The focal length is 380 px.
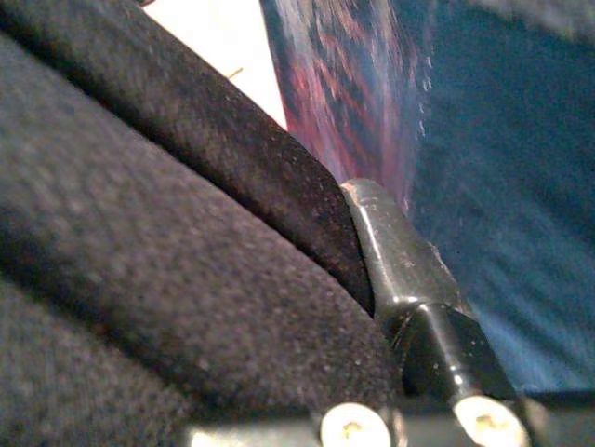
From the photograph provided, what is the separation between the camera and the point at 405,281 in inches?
2.51

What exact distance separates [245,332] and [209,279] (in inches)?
0.45

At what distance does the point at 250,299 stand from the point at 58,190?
0.119 ft

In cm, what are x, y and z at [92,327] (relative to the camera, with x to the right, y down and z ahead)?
(-3.3, 1.8, 6.0)

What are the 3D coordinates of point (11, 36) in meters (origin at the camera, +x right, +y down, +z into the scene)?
(-0.048, -0.030, 0.062)

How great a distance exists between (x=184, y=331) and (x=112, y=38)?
5.7cm

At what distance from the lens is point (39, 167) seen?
5.5 centimetres

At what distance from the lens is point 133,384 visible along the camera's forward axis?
6.2cm

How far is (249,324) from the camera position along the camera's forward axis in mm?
68

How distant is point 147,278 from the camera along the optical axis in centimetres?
6.1

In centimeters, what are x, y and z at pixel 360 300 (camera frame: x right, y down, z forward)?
(1.1, 1.4, 6.6)

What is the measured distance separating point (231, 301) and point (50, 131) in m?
0.040

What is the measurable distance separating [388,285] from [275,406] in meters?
0.028

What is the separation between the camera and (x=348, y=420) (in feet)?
0.190

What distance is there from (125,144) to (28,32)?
0.023 meters

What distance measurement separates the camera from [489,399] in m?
0.066

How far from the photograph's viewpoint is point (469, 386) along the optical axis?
0.071 meters

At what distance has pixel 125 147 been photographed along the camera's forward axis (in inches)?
2.63
